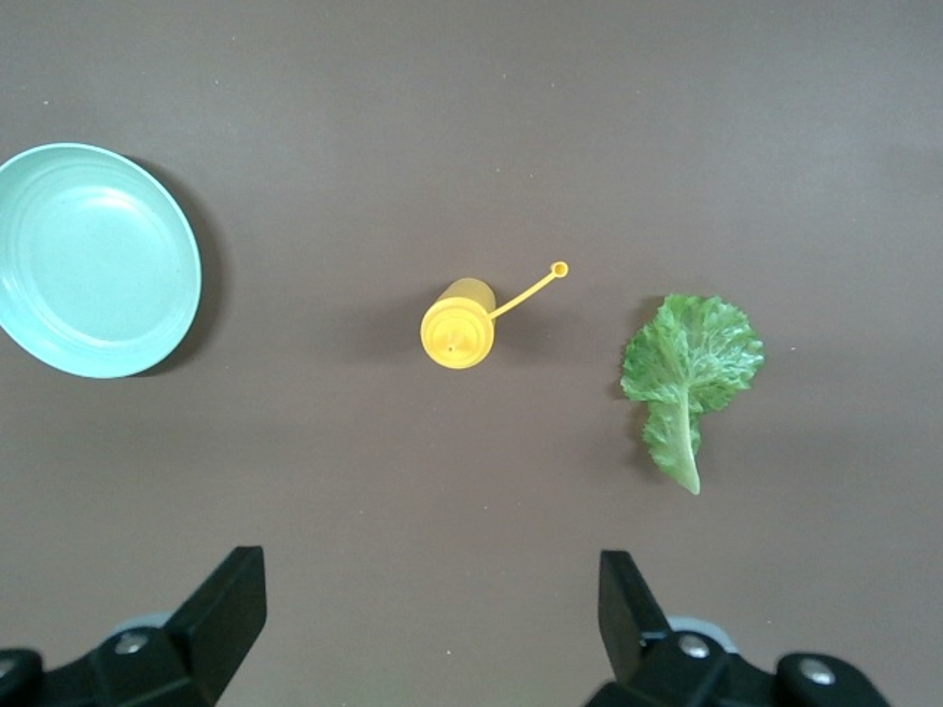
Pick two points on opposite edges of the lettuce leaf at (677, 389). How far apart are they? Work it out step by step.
Physical span ~ 14.1 cm
Endpoints: (649, 447), (721, 300)
Apparent span = sqrt((721 - 649)**2 + (447 - 300)**2) = 164 px
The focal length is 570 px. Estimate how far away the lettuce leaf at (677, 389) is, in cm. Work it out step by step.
Depth = focal length * physical span / apparent span = 570 * 14.1 / 164 = 49.0 cm
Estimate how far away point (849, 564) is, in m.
0.55
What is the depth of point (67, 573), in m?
0.58
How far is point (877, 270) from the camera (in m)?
0.48
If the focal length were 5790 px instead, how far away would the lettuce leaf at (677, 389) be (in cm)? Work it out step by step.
Depth = focal length * physical span / apparent span = 5790 * 14.1 / 164 = 497.8 cm
